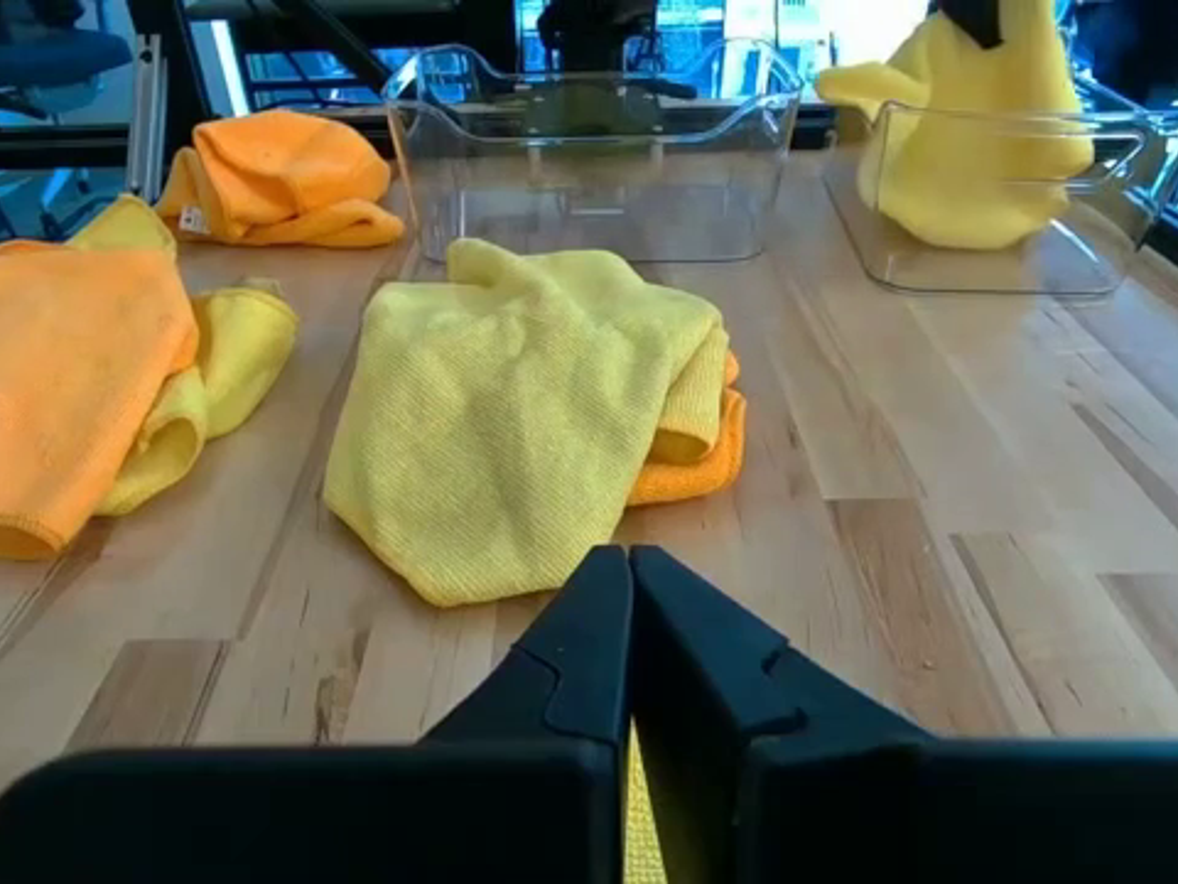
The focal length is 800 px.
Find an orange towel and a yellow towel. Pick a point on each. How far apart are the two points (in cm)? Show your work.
Orange towel: pixel (281, 180), depth ≈ 54.9 cm
Yellow towel: pixel (946, 158), depth ≈ 46.7 cm
Gap in the image plane ≈ 42.1 cm
Depth gap = 54.9 − 46.7 = 8.2 cm
Straight-line distance = √(gap in the image plane² + depth gap²) = √(42.1² + 8.2²) = 42.9 cm
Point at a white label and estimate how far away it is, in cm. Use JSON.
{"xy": [192, 219], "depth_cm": 56.9}
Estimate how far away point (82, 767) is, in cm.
3.5
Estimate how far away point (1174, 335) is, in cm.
43.2
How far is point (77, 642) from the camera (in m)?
0.285
